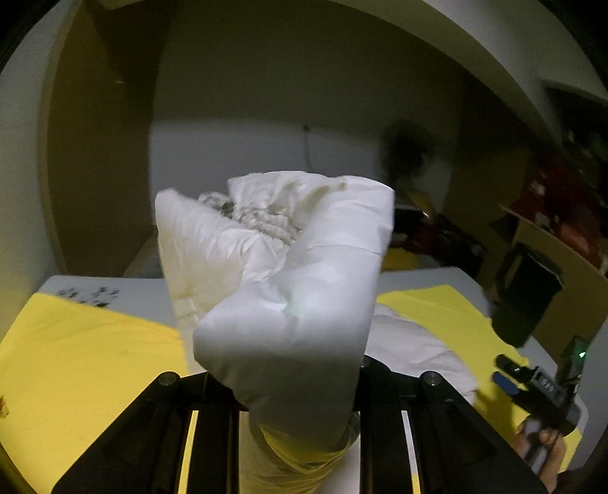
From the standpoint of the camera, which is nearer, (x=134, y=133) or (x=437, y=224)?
(x=134, y=133)

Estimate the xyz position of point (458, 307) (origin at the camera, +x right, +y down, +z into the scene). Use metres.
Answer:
(0.443, 0.142, 0.546)

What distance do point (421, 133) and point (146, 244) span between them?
248.3 centimetres

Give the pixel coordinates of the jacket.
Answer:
[296, 304]

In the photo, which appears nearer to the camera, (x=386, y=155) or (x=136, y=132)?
(x=136, y=132)

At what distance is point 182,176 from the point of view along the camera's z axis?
166.1cm

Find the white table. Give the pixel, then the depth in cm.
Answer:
(141, 293), 44.1 cm

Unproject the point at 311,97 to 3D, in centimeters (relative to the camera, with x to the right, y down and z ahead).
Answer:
(7.4, -128.5, 157.3)

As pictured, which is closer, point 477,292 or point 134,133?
point 477,292

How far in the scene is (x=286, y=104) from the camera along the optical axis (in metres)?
1.566

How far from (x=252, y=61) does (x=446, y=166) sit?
7.146 feet

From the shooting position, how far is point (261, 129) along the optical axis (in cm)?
163.5

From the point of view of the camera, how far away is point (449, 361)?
0.900 ft

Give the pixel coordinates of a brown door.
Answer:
[99,152]

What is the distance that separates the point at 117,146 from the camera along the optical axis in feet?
2.798

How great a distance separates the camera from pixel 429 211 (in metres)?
1.743

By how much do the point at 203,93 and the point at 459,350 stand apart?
82.19 inches

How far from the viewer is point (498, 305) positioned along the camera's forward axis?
512 mm

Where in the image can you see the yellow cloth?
(84, 361)

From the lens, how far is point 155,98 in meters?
1.265

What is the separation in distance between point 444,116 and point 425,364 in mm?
2584
